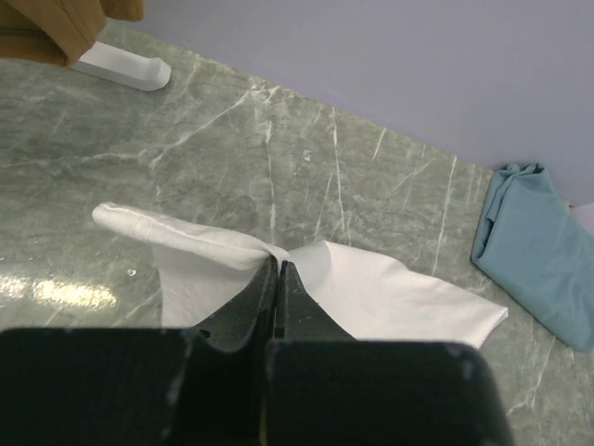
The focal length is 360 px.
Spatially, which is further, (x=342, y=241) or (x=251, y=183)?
(x=342, y=241)

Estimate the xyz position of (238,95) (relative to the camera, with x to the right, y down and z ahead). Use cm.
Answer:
(-7.1, -16.2, 45.2)

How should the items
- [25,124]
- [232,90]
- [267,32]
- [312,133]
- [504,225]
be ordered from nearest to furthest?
1. [25,124]
2. [267,32]
3. [232,90]
4. [312,133]
5. [504,225]

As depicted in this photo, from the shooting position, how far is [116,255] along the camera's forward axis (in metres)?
0.349

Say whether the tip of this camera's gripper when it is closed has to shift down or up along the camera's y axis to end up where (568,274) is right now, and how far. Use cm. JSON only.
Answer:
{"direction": "down", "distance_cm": 6.6}

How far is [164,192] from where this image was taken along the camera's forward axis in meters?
0.383

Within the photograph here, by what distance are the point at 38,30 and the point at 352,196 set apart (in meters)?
0.365

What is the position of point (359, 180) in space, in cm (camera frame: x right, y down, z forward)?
(8.9, -6.2, 50.4)

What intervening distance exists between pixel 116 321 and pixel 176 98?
9.81 inches

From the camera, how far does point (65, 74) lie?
1.203 ft

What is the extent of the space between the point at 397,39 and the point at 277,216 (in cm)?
24.2

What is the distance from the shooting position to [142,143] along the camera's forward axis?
0.385 meters

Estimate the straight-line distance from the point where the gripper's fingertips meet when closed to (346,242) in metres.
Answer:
0.329

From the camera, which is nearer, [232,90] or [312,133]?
[232,90]

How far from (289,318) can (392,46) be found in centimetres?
41.2

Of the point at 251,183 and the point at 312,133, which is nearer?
the point at 251,183

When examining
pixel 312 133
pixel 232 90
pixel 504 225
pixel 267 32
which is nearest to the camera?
pixel 267 32

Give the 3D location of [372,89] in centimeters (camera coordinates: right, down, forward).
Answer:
(10.2, -18.0, 48.1)

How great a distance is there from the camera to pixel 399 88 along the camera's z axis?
18.71 inches

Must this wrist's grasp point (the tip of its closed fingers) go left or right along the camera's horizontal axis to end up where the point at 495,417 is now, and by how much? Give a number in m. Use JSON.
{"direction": "right", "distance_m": 0.022}

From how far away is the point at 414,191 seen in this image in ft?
1.792

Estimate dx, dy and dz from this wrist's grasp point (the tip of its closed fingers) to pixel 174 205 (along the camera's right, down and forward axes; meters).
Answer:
(-0.122, -0.038, 0.236)

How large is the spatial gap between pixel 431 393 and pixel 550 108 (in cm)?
59.0

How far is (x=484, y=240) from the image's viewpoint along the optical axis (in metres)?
0.575

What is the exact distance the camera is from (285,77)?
1.548ft

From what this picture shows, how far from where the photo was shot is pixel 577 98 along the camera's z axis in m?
0.464

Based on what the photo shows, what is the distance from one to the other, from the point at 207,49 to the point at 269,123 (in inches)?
4.45
